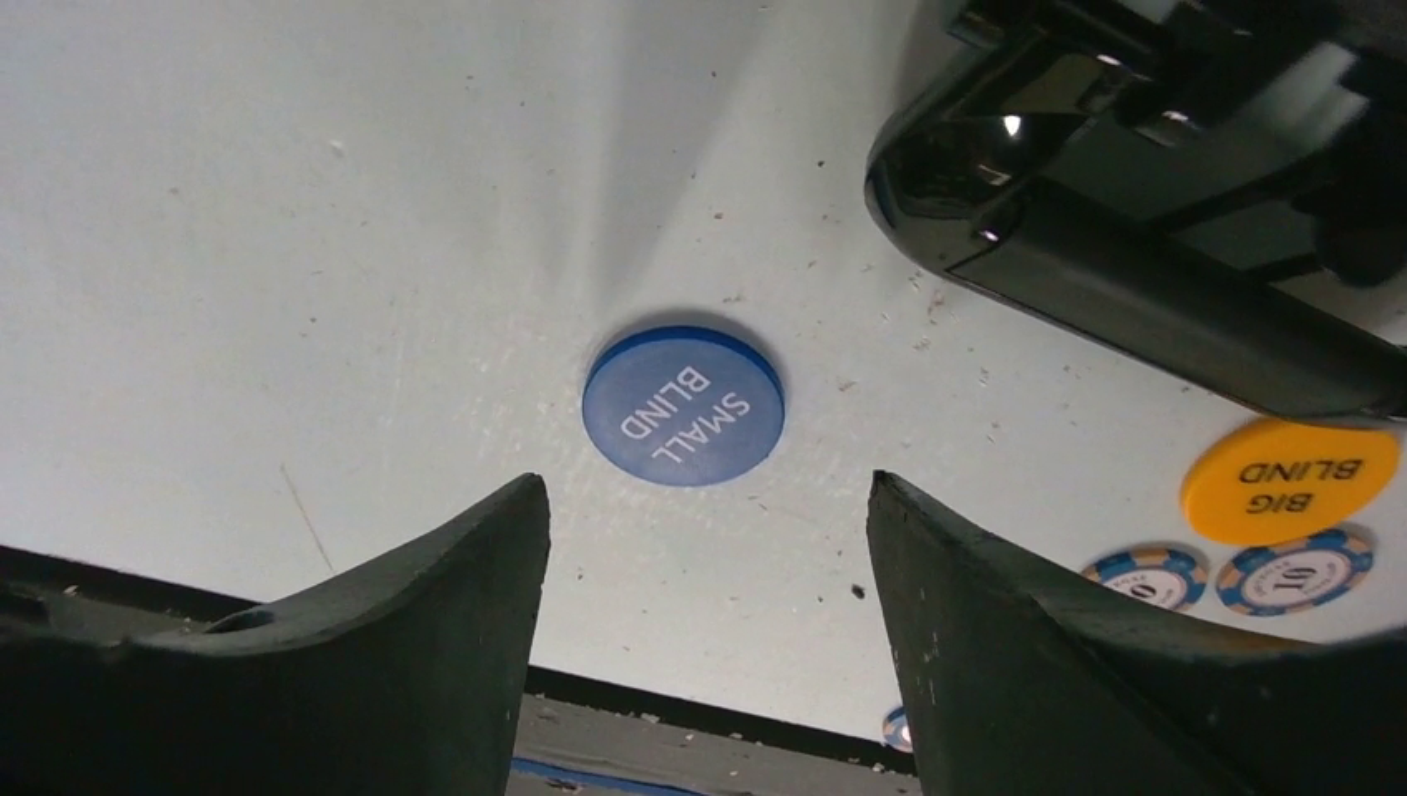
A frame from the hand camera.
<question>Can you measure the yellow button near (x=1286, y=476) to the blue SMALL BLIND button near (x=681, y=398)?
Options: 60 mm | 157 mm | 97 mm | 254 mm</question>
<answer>157 mm</answer>
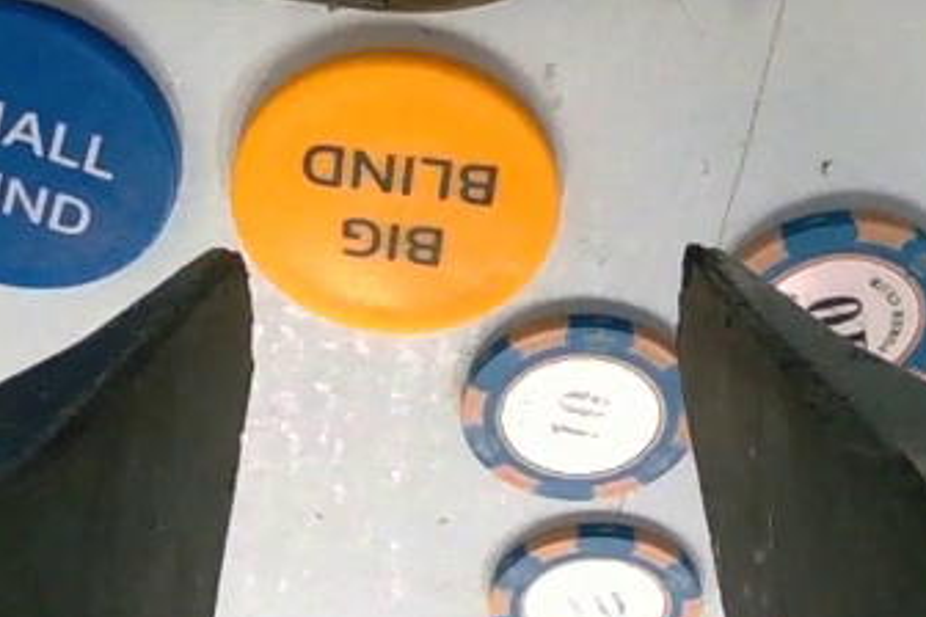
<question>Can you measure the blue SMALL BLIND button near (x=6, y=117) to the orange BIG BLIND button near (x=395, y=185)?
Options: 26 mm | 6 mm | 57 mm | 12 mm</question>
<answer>57 mm</answer>
